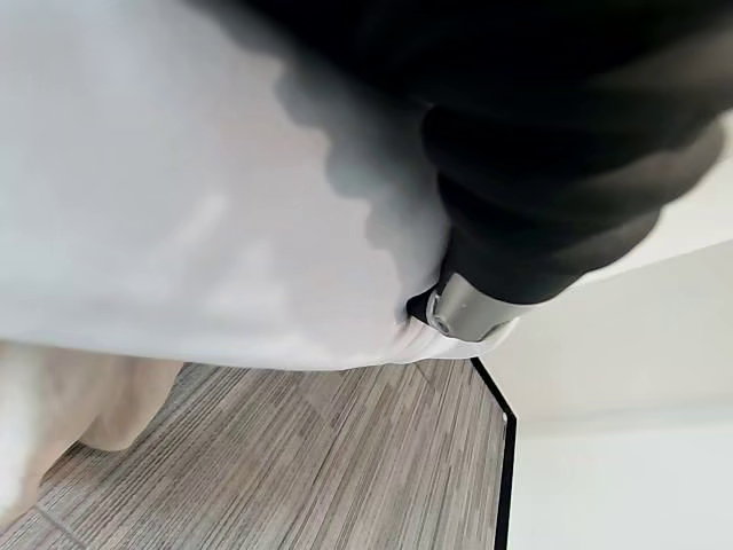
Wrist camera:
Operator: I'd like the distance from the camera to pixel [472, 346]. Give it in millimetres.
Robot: Roughly 155 mm from the viewpoint.
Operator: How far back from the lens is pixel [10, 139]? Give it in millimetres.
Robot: 76 mm or so.
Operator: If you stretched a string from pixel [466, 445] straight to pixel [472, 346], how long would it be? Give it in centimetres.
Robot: Around 128.2 cm.
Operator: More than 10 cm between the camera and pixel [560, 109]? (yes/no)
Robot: no
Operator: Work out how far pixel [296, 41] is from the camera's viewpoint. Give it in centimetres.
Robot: Close to 9.3 cm.
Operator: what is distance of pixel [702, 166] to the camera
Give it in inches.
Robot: 3.5 in or so.
